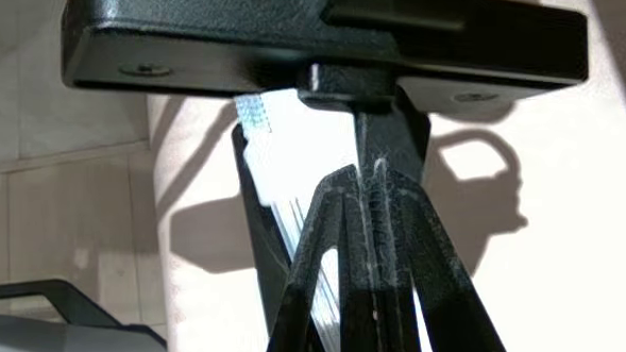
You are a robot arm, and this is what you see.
1. I want to know how far the spot at pixel 408,44 is from the camera.
13.2 centimetres
2. I want to know how far the spot at pixel 508,303 is from the camera.
27.2 centimetres
3. I want to know how far the spot at pixel 43,201 is from the camera.
119.3 centimetres
